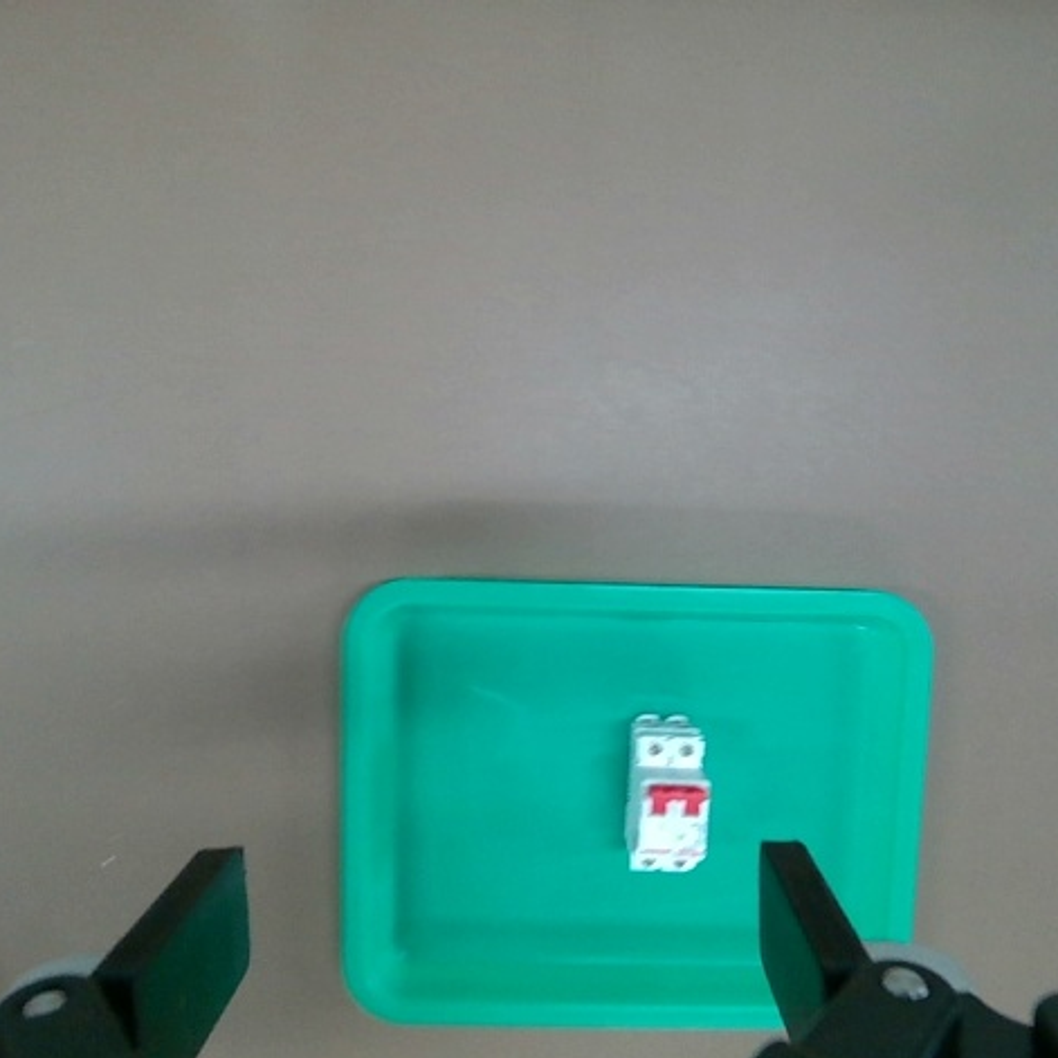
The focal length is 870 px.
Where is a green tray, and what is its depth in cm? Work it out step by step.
Position in the image: (497, 908)
Edges: (341, 799), (920, 811)
Apparent size = sqrt((920 - 341)^2 + (811 - 799)^2) = 579 px
Physical size ≈ 33.5 cm
Depth = focal length * physical size / apparent size = 870 * 33.5 / 579 = 50.3 cm
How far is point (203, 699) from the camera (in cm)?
51.4
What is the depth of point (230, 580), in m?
0.507
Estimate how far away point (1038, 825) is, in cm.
53.3
